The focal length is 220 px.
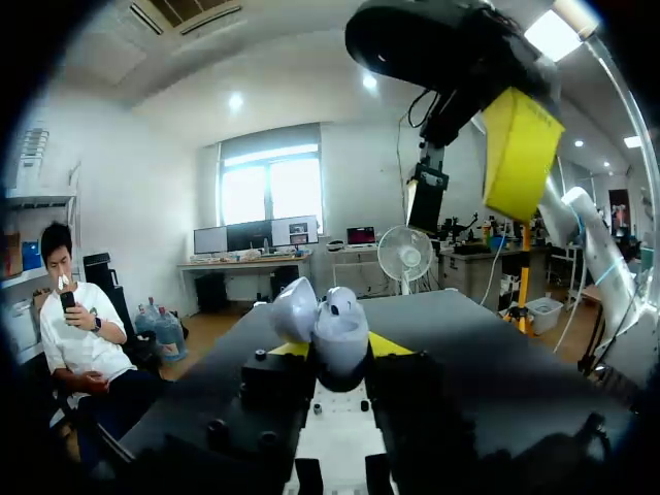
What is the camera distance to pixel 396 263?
1.212m

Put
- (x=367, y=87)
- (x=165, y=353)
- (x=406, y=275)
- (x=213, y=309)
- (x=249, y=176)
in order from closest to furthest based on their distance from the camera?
(x=406, y=275) → (x=165, y=353) → (x=367, y=87) → (x=213, y=309) → (x=249, y=176)

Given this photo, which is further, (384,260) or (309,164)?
(309,164)

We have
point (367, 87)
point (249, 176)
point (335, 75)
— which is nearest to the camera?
point (335, 75)

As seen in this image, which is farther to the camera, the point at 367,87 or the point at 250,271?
the point at 250,271

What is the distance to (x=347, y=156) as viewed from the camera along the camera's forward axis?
2.724 m

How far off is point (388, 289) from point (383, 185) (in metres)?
1.359

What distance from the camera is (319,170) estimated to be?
279.7 centimetres

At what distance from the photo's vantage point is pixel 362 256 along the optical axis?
255.4 cm

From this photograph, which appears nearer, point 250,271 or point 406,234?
point 406,234

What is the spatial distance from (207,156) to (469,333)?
374.0cm

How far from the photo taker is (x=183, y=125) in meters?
1.929

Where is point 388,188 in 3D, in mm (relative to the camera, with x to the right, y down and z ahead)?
(646, -849, 2744)

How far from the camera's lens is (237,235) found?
8.278 feet

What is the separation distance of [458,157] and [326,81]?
2088 millimetres

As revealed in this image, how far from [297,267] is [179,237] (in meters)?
1.711

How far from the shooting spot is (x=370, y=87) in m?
1.985

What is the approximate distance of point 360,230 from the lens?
2633 mm

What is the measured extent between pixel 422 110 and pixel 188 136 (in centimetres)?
334.2

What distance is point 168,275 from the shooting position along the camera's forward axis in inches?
80.84

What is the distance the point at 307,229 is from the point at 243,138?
1.819m

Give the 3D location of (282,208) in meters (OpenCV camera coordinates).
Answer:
(-0.800, -0.606, 2.917)

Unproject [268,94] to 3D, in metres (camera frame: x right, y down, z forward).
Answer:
(-0.807, -1.800, 1.898)
